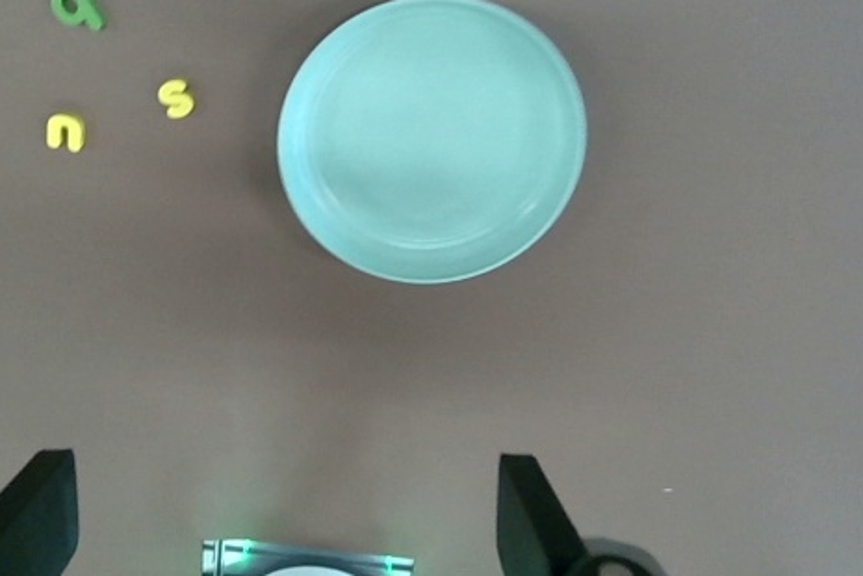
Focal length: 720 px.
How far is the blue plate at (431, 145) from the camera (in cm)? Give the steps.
Physical size ≈ 19.9 cm
Edge pixels: (279, 139), (585, 139)
Apparent size = 585 - 279 = 306 px
Distance from the camera = focal length × physical size / apparent size = 720 × 19.9 / 306 = 46.8 cm
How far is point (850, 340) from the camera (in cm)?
54.5
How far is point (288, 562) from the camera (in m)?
0.66
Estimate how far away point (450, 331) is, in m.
0.55
